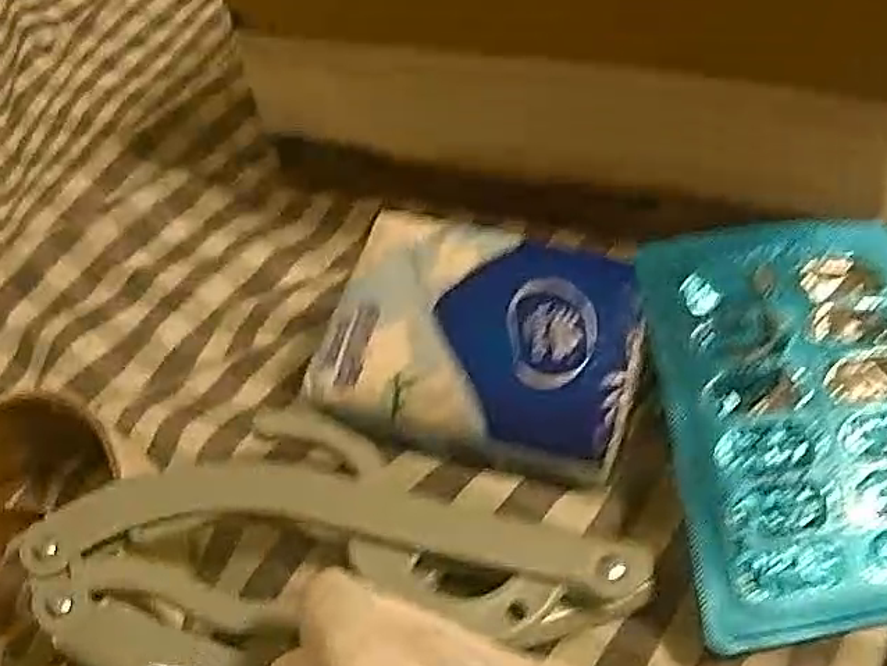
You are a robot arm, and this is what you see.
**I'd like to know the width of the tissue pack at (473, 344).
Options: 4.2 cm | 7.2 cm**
7.2 cm

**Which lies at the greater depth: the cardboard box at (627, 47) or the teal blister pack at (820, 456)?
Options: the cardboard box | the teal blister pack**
the cardboard box

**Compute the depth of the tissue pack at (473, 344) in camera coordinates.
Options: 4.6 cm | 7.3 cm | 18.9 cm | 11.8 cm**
18.9 cm

